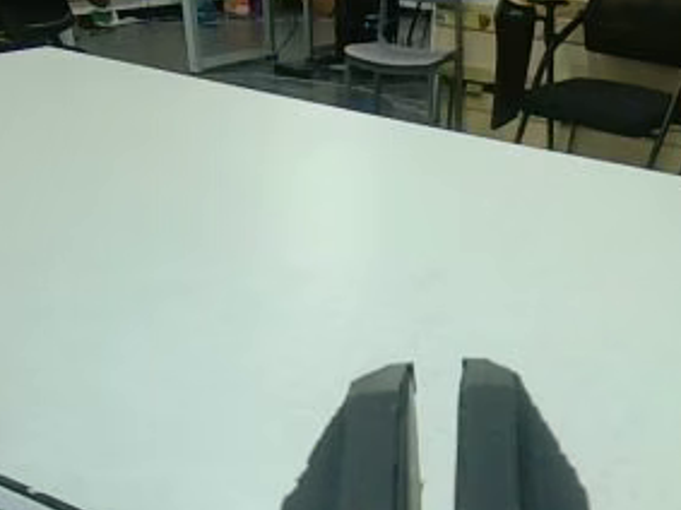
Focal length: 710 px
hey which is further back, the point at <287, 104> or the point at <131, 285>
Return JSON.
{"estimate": "point at <287, 104>"}
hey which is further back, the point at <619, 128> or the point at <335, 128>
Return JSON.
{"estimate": "point at <619, 128>"}
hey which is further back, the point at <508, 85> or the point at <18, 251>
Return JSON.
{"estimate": "point at <508, 85>"}
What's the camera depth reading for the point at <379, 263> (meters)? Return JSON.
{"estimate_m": 0.427}
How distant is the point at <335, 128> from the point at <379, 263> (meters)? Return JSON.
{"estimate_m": 0.277}
